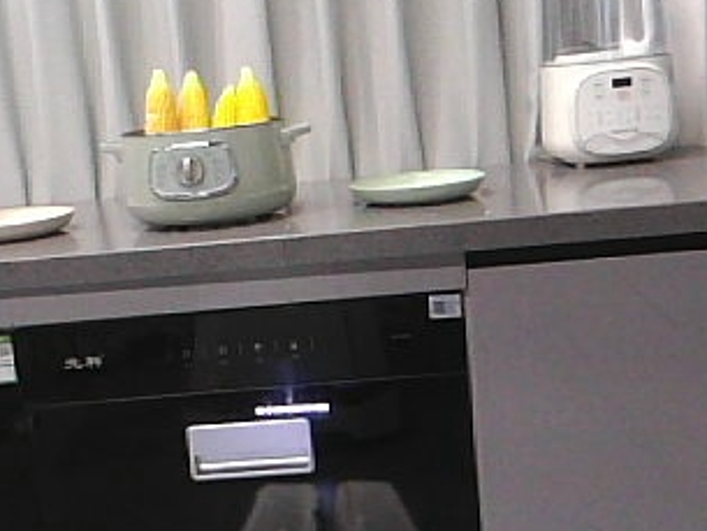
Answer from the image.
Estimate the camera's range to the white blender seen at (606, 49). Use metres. 1.86 metres.
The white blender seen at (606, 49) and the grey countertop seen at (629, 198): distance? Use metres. 0.45 metres.
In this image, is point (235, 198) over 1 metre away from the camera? Yes.
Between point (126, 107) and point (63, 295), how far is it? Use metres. 0.65 metres.
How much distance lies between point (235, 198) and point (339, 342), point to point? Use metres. 0.24 metres.
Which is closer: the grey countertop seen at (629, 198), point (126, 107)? The grey countertop seen at (629, 198).
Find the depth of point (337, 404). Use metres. 1.49 metres.
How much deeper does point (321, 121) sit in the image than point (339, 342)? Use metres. 0.57 metres.
